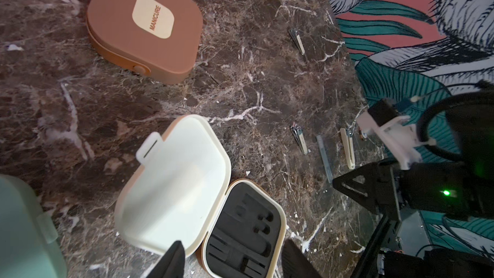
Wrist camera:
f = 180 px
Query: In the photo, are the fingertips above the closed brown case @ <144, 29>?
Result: No.
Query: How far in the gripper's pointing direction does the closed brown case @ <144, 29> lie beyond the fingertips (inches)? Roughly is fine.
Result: 6 in in the pointing direction.
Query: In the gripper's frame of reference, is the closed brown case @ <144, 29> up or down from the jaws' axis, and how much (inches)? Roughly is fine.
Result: Go 4 in up.
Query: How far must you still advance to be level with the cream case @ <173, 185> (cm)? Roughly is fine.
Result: Close to 6 cm.
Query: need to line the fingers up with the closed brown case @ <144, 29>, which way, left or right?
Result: Going by the photo, left.
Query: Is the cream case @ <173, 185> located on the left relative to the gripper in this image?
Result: yes
